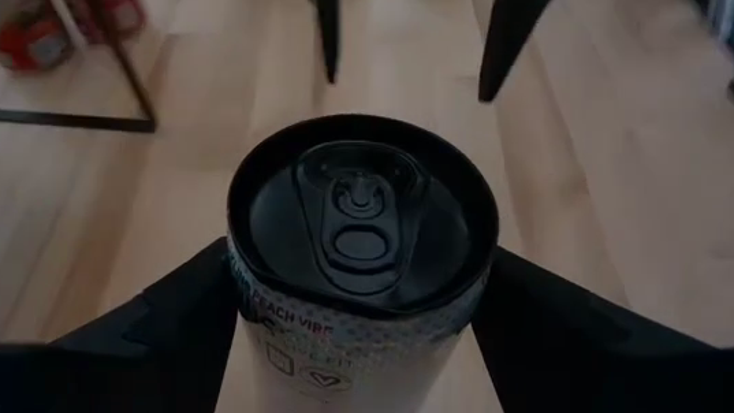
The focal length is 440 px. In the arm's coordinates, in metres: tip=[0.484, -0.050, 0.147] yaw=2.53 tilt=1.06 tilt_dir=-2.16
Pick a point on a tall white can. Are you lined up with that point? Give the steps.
Tall white can: pixel (358, 256)
Going straight down, the gripper lands at: (351, 262)
Offset right in the picture ≈ 0.000 m
Offset up in the picture ≈ -0.014 m
Picture right, in the arm's axes = (cos(yaw), sin(yaw)) = (cos(2.53), sin(2.53)) = (-0.819, 0.574)
Picture up, in the arm's axes = (-sin(yaw), cos(yaw)) = (-0.574, -0.819)
Move = offset right * picture right + offset up * picture up = 0.000 * (-0.819, 0.574) + (-0.014) * (-0.574, -0.819) = (0.008, 0.011) m
Target = tip + move = (0.484, -0.050) + (0.008, 0.011) = (0.492, -0.039) m
Distance to move = sqrt(0.008^2 + 0.011^2) = 0.014 m
Lined up (within 0.02 m)? 0.014 < 0.02, so yes
